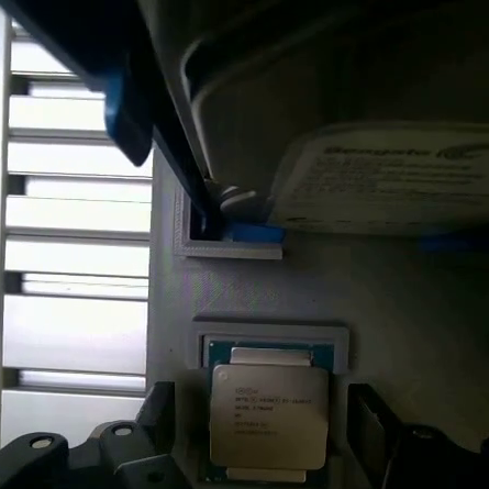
[request] Placing a thin print of this photo face up on a lightbox and looking down, which side would the large silver hard drive at <424, 181> appear on: right or left?
[reply] right
[request] If you pan a magnifier upward starting at the photo's bottom edge, which of the large silver hard drive at <424, 181> or the cpu at <269, 417> does it pass over first?
[reply] the cpu
[request] Sweeping your gaze from the left side of the picture, which of the cpu at <269, 417> or the large silver hard drive at <424, 181> would you notice later?
[reply] the large silver hard drive
